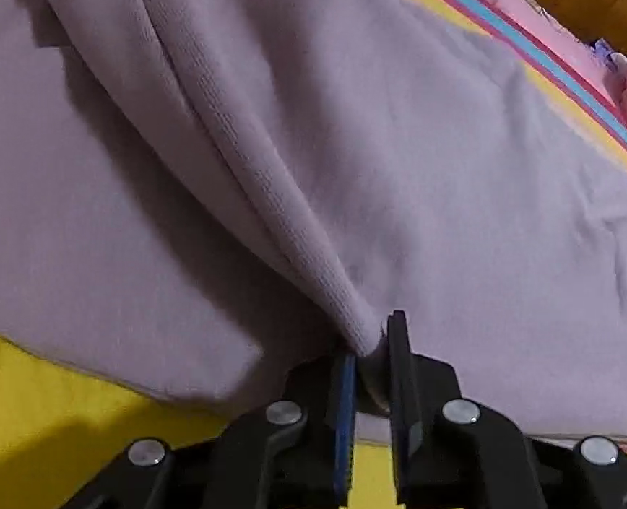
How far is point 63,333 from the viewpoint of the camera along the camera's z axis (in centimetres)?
9.7

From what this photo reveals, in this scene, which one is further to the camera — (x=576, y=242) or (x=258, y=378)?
(x=576, y=242)

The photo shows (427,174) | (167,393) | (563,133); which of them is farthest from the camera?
(563,133)

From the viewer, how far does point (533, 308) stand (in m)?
0.18

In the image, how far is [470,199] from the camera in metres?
0.19

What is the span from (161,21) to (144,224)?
5.8 cm

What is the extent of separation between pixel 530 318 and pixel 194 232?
0.456 feet

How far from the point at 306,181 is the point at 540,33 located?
1.18 m

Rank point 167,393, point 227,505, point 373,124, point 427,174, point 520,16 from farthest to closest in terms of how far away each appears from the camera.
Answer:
point 520,16
point 427,174
point 373,124
point 167,393
point 227,505

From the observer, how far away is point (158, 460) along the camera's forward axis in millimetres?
68

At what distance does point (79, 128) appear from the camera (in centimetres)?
11.5

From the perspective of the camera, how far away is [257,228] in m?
0.11

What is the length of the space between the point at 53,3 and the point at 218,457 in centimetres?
14.6

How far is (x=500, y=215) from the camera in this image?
7.78 inches

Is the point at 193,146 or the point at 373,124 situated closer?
the point at 193,146

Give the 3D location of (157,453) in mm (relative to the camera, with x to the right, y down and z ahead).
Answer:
(-28, 35, 70)

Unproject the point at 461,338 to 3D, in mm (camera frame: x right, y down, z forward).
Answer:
(51, 30, 149)

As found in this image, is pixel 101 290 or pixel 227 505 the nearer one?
pixel 227 505

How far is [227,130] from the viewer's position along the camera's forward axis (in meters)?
0.11

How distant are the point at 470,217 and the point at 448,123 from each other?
5.4 centimetres

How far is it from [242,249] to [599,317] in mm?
187

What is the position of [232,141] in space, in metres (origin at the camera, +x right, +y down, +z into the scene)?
(-0.020, -0.027, 0.107)

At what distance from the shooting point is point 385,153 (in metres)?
0.15
